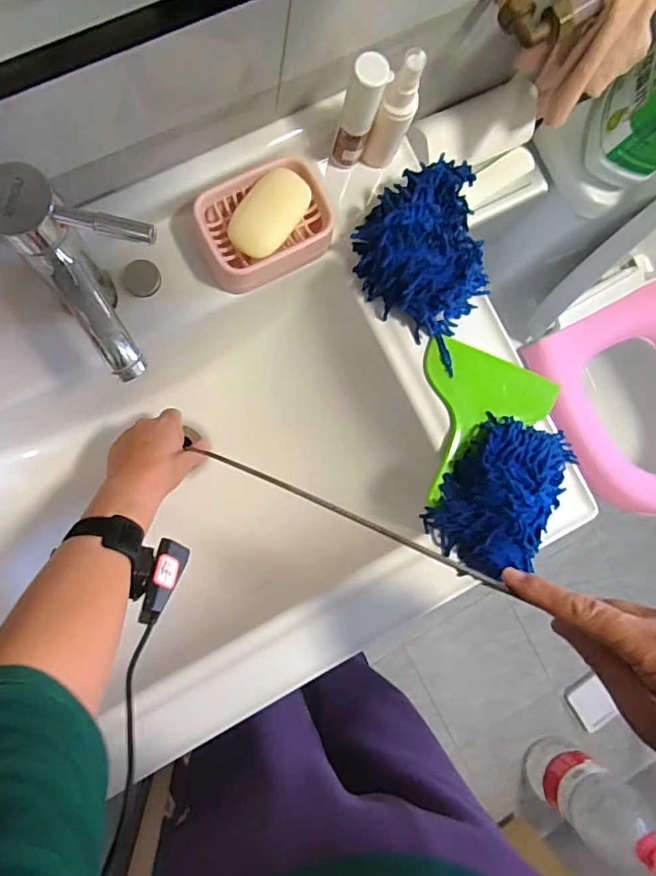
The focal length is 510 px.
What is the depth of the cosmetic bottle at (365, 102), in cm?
45.7
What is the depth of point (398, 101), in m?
0.442
